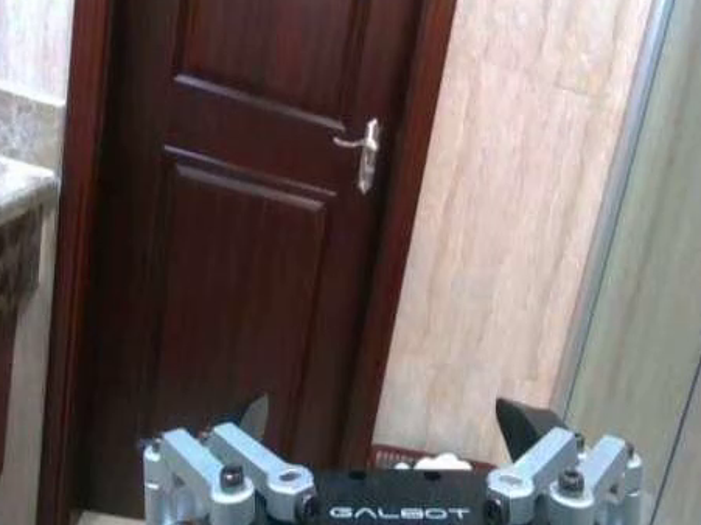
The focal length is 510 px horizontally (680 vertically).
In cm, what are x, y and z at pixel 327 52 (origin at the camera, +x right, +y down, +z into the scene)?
(-6.0, -41.4, 131.8)

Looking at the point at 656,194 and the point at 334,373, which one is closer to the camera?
the point at 656,194

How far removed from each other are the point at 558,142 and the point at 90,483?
4.915 ft

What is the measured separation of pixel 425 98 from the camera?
49.25 inches

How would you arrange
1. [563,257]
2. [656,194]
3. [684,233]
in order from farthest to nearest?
[563,257], [656,194], [684,233]

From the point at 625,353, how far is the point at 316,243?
832 millimetres

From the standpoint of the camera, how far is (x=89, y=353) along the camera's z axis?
1357mm

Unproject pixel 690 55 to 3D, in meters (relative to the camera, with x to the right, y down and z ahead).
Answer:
(0.835, -0.382, 1.211)

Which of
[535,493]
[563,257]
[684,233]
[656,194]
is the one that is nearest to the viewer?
[535,493]

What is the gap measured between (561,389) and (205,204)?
107.6 centimetres

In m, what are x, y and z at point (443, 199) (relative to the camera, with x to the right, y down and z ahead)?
(0.247, -0.125, 1.331)

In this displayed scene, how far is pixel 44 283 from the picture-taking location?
1260 millimetres

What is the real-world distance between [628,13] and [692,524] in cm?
93.0

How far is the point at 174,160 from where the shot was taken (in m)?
1.327

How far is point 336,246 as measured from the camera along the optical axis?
4.672ft

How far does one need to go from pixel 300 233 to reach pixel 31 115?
67.4 cm

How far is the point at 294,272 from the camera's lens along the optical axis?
1427mm

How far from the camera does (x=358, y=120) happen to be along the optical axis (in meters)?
1.361

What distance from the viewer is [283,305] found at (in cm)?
144.2

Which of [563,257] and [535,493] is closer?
[535,493]

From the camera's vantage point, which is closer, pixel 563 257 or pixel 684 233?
pixel 684 233

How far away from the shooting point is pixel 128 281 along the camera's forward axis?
1.375 metres

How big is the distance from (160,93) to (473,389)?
1.036 meters
